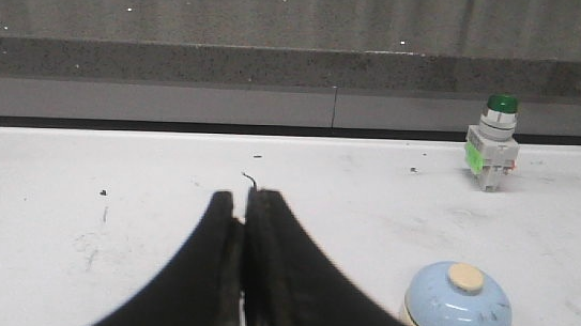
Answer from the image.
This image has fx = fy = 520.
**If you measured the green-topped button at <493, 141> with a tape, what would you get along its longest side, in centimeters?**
8.3 centimeters

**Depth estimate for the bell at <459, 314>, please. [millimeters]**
295 millimeters

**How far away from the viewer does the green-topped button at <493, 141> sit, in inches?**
17.6 inches

